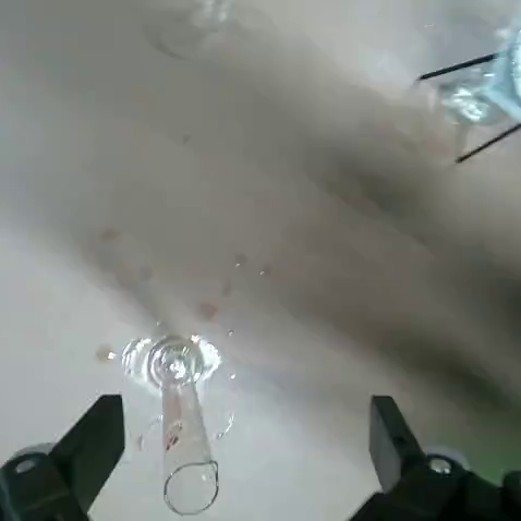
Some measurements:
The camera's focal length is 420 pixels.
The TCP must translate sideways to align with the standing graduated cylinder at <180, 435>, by 54 mm left.
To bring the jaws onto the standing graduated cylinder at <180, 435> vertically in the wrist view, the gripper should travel 76 mm down.
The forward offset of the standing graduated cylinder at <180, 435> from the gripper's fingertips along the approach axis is 112 mm.
